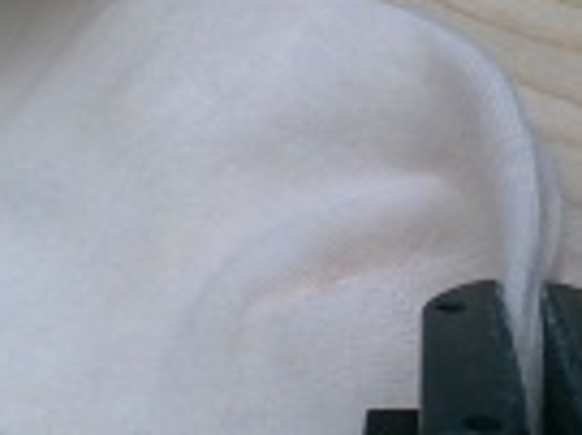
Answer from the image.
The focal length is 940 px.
Camera-to-pixel (308,191) range? Answer in a sentence. The camera depth at pixel (308,191) is 11.9 cm.
Range to pixel (308,88)? Answer in a sentence. Looking through the camera, pixel (308,88) is about 12.8 cm away.
what's the real distance pixel (23,260) to pixel (157,260)
Answer in a sentence. A straight line from pixel (23,260) to pixel (157,260) would be 2.0 cm long.
Which is farther from the spot the photo was taken from, pixel (553,230) or pixel (441,2)? Answer in a sentence. Of the pair pixel (553,230) and pixel (441,2), the one farther out is pixel (441,2).
Work out how far pixel (23,260) is from the camera's viewpoint. Answer in a sentence. Pixel (23,260) has a depth from the camera of 12.9 cm.
How far is it from pixel (553,230) over to pixel (441,2)? Answer in a sentence. The estimated distance from pixel (441,2) to pixel (553,230) is 6.1 cm.
